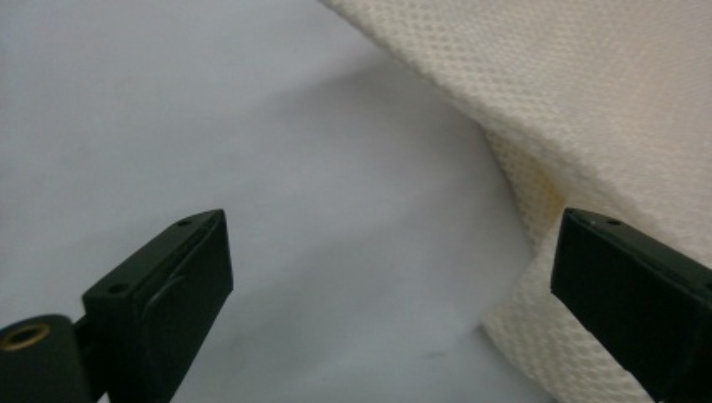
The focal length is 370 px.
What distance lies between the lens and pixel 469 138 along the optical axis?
0.178 metres

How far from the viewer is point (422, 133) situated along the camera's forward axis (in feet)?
0.576

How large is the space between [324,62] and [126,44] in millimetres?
93

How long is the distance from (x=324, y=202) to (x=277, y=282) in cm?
3.8

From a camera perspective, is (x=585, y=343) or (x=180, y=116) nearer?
(x=585, y=343)

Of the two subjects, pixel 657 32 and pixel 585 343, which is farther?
pixel 657 32

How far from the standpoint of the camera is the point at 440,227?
155mm

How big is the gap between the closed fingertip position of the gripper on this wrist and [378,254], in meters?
0.035

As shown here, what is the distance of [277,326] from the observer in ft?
0.423

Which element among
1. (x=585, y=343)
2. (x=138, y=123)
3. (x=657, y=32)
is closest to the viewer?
(x=585, y=343)

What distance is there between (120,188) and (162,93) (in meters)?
0.049

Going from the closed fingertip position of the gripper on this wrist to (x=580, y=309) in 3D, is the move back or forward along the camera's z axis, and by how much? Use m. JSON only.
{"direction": "back", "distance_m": 0.030}

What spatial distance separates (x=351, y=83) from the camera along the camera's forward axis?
18.3 centimetres

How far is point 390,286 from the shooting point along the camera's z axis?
141 millimetres

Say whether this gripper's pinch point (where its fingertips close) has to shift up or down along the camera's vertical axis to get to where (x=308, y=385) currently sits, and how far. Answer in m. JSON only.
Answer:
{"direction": "down", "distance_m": 0.054}

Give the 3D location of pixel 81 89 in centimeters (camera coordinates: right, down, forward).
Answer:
(-11.8, -4.8, 15.5)

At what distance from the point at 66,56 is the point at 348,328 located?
171 mm

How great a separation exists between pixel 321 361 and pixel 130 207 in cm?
9.2

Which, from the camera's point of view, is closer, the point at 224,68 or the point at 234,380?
the point at 234,380

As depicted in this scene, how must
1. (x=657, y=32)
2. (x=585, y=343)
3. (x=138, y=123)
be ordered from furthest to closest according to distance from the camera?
1. (x=657, y=32)
2. (x=138, y=123)
3. (x=585, y=343)

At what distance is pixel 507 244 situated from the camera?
0.510 feet

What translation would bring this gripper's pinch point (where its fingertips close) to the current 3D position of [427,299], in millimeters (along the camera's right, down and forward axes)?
(18, 30, 27)

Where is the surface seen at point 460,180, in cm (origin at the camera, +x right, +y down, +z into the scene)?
(4.8, -1.0, 16.7)

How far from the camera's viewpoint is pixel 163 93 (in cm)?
16.1

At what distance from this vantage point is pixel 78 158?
0.142 meters

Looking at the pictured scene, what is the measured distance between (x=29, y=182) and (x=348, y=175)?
0.121 metres

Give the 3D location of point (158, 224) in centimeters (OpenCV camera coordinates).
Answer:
(-7.4, 0.8, 13.6)
